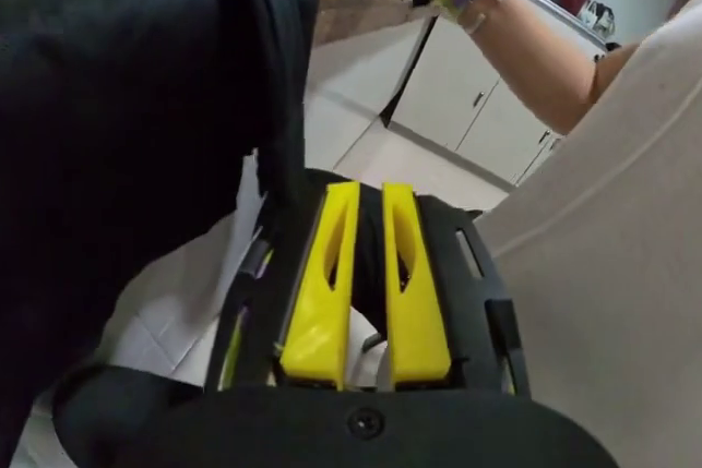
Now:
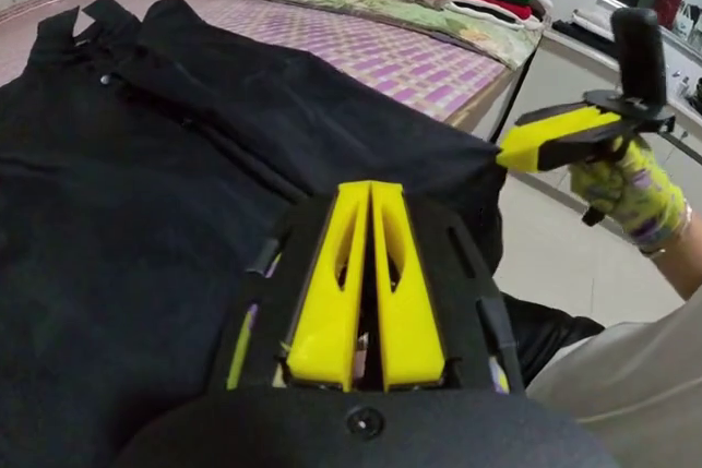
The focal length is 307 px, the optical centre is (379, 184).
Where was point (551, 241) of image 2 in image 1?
[450, 200]
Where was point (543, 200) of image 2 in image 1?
[441, 164]
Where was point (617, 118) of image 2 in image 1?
moved
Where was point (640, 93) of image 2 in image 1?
moved
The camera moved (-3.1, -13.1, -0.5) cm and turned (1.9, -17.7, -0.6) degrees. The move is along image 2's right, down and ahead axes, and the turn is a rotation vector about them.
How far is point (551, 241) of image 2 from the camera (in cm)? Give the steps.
Same point in image 1: (450, 200)
Lens distortion: too large to triangulate
Estimated depth ≈ 124.3 cm
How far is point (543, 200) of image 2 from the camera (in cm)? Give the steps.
Same point in image 1: (441, 164)
Lens distortion: too large to triangulate
Estimated depth ≈ 144.8 cm
